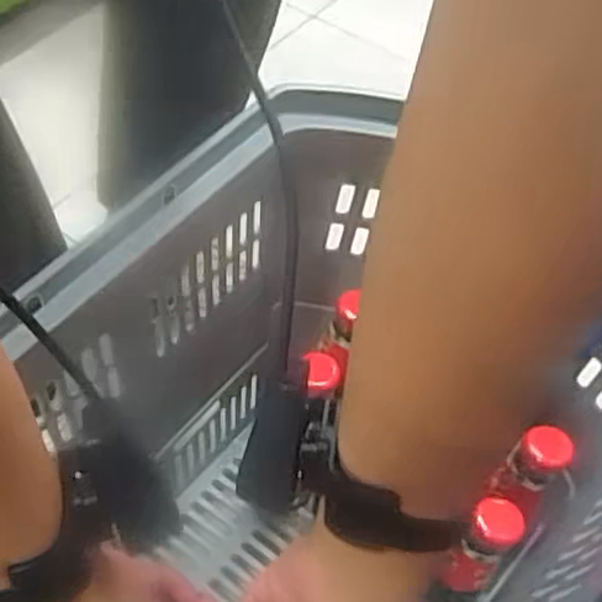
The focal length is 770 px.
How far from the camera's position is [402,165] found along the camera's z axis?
0.952 feet

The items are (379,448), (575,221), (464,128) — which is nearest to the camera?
(575,221)

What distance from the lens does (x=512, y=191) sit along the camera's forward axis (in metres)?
0.251

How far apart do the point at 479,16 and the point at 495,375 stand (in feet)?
0.358

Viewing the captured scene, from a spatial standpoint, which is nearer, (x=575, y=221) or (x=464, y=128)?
(x=575, y=221)

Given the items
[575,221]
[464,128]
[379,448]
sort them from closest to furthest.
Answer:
[575,221] → [464,128] → [379,448]

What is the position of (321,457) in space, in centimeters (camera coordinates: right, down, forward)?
(0.9, 7.1, 34.8)

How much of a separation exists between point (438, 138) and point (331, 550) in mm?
197

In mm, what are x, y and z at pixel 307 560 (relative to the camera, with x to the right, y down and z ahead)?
(3, 132, 381)

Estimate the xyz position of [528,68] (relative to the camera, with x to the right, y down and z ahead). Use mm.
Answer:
(60, -61, 238)

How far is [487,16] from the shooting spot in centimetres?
24.6

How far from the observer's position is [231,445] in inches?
29.78

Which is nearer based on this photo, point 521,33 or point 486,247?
point 521,33

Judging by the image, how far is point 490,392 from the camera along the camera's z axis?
0.909 ft

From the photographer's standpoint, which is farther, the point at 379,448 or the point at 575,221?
the point at 379,448

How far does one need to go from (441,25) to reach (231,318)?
0.417m

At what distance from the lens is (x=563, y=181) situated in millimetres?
235

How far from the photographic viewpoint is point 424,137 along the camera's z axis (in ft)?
0.914

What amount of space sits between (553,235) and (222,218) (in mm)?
340

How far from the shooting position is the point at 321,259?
2.175 feet

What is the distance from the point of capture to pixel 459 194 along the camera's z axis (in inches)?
10.54

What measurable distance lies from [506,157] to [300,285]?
0.426 m

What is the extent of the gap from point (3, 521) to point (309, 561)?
0.167 m
